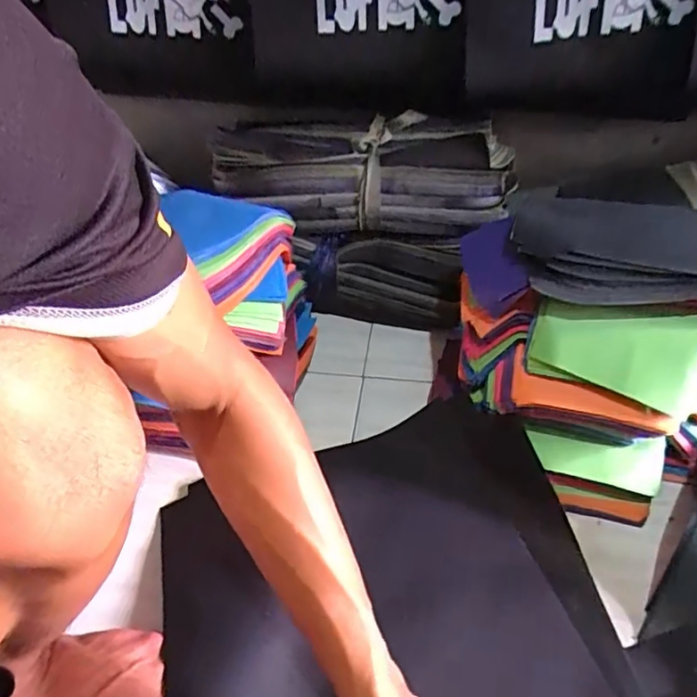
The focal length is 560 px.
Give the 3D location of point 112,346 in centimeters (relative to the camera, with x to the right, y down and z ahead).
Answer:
(-9.1, -0.1, 21.7)

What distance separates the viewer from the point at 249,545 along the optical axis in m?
0.38

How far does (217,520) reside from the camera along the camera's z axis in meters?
0.59

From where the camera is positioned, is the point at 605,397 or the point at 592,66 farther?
the point at 592,66

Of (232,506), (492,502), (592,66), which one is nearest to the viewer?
(232,506)

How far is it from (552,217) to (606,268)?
144mm

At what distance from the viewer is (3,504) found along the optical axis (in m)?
0.17

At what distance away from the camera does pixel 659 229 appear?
2.088 feet

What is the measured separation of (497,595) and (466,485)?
119mm

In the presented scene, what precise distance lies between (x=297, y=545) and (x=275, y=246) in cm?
37.4

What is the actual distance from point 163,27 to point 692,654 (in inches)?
38.79

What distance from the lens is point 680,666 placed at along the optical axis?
1.610 ft

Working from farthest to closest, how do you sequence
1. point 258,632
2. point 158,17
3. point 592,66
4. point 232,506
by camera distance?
1. point 158,17
2. point 592,66
3. point 258,632
4. point 232,506

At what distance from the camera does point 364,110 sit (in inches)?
35.02

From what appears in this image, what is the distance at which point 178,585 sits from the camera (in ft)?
1.81

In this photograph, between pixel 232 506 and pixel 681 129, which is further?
pixel 681 129

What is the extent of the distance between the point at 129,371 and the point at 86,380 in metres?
0.05

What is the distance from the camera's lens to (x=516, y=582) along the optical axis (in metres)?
0.54

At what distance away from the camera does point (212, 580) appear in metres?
0.55

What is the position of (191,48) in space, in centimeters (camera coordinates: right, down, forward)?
(-23.2, -44.2, 83.0)

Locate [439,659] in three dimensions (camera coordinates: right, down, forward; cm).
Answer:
(7.8, 26.7, 48.3)

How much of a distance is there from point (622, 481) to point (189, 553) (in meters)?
0.45

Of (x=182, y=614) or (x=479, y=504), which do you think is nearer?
(x=182, y=614)
